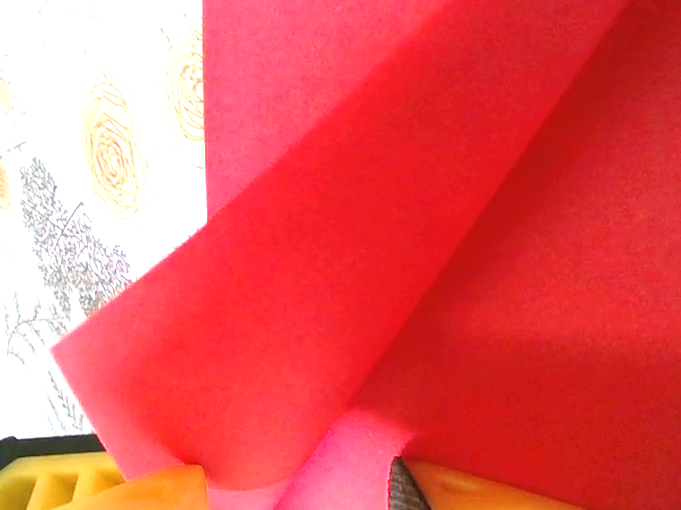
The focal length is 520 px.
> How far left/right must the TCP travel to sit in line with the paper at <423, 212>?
right by 16 millimeters
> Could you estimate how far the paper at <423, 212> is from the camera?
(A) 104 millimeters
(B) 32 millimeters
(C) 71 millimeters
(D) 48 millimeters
C
